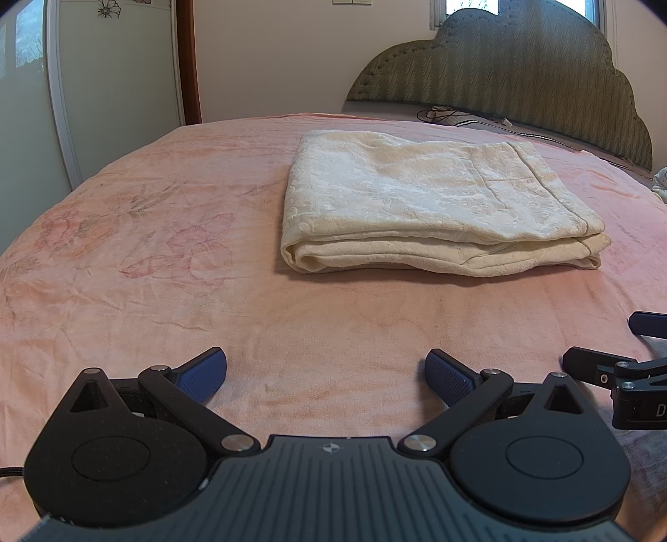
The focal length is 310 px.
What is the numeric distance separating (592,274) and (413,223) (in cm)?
17.8

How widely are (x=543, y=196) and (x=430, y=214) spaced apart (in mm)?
155

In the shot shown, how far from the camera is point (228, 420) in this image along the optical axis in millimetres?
118

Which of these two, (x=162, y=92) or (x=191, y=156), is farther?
(x=162, y=92)

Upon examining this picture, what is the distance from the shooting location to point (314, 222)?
0.17 m

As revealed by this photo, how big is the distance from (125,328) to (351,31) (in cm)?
148.1

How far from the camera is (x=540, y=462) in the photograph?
1.86 inches

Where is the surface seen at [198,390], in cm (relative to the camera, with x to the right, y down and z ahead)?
(-5.1, 4.2, 10.6)

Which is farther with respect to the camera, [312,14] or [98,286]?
[312,14]

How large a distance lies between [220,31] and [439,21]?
102.4 cm

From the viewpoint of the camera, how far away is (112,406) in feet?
0.21

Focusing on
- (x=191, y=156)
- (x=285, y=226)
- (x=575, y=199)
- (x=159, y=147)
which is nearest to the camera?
(x=285, y=226)

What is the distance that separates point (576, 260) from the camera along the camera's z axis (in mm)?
199

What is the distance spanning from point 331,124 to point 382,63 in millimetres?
913

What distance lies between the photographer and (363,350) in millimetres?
148

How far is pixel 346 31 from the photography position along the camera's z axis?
107.2 cm

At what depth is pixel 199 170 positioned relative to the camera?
34.3 centimetres

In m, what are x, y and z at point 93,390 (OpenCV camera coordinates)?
(-0.074, 0.034, 0.071)

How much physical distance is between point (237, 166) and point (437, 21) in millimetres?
1372

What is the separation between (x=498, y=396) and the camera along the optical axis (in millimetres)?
76

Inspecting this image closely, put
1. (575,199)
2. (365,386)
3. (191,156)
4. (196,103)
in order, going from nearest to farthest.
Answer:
1. (365,386)
2. (575,199)
3. (191,156)
4. (196,103)

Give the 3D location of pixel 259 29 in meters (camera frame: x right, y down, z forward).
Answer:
(-0.334, -1.156, 1.070)

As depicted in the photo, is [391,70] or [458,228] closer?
[458,228]
